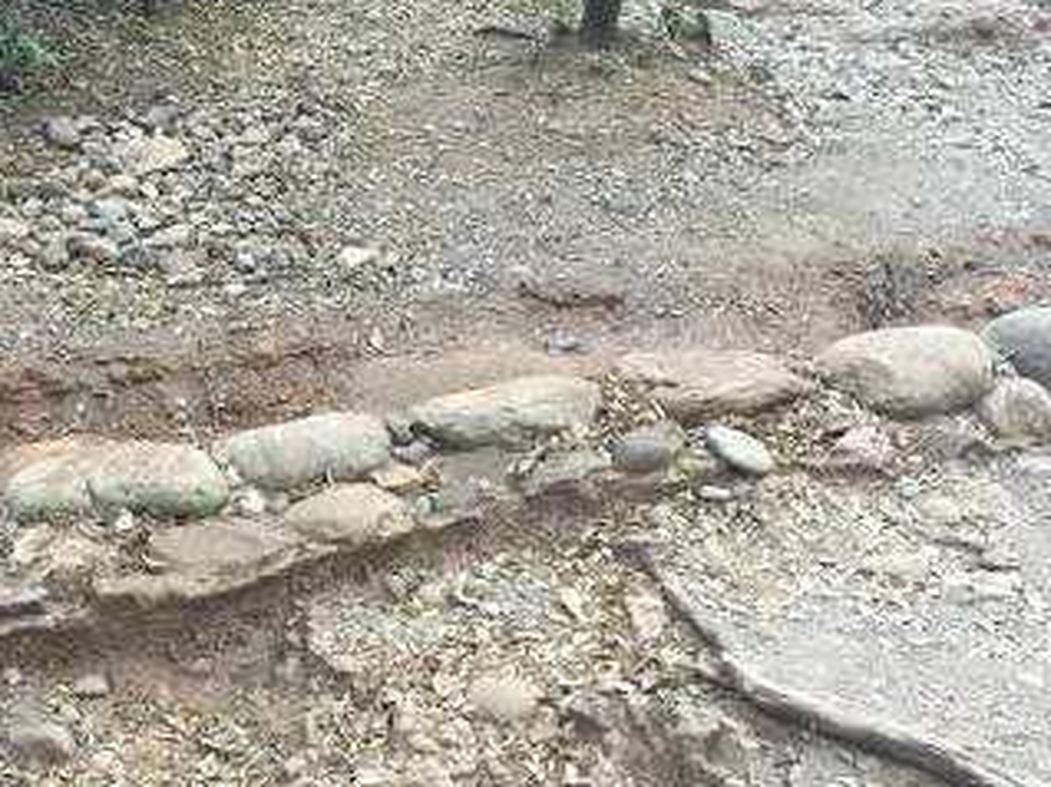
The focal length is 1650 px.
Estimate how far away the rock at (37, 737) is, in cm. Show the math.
Endpoints: (6, 740), (75, 740)
Physical size ≈ 14.3 cm
Apparent size = 75 - 6 = 69 px
Depth = focal length * physical size / apparent size = 1650 * 14.3 / 69 = 342.0 cm
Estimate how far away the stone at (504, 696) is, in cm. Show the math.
Endpoints: (466, 696), (541, 699)
Physical size ≈ 15.9 cm
Apparent size = sqrt((541 - 466)^2 + (699 - 696)^2) = 75 px
Depth = focal length * physical size / apparent size = 1650 * 15.9 / 75 = 349.8 cm
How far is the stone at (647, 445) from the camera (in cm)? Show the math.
Endpoints: (611, 457), (684, 441)
Physical size ≈ 18.5 cm
Apparent size = sqrt((684 - 611)^2 + (457 - 441)^2) = 75 px
Depth = focal length * physical size / apparent size = 1650 * 18.5 / 75 = 407.0 cm
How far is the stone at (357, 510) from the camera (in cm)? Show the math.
Endpoints: (288, 526), (405, 503)
Physical size ≈ 28.0 cm
Apparent size = sqrt((405 - 288)^2 + (526 - 503)^2) = 119 px
Depth = focal length * physical size / apparent size = 1650 * 28.0 / 119 = 388.2 cm
